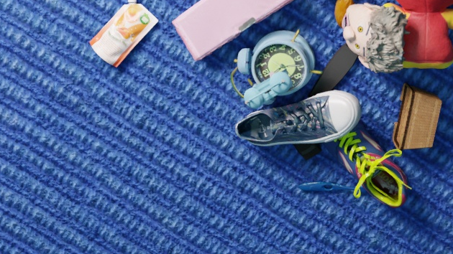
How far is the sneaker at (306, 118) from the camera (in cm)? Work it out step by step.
Edges: (238, 137), (360, 103)
True span across the view ≈ 22.1 cm
Apparent span = √((360 - 238)² + (137 - 103)²) = 127 px
Focal length ≈ 660 px
Depth = focal length × true span / apparent span = 660 × 22.1 / 127 = 114.9 cm
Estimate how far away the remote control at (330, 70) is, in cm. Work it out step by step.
Edges: (347, 45), (309, 96)
True span across the view ≈ 11.6 cm
Apparent span = √((347 - 309)² + (96 - 45)²) = 64 px
Depth = focal length × true span / apparent span = 660 × 11.6 / 64 = 119.6 cm
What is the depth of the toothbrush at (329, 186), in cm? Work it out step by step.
Edges: (298, 186), (353, 186)
True span across the view ≈ 10.5 cm
Apparent span = 353 - 298 = 55 px
Depth = focal length × true span / apparent span = 660 × 10.5 / 55 = 126.0 cm
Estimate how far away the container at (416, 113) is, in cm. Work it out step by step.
Edges: (414, 87), (401, 149)
True span across the view ≈ 11.5 cm
Apparent span = √((414 - 401)² + (149 - 87)²) = 63 px
Depth = focal length × true span / apparent span = 660 × 11.5 / 63 = 120.5 cm
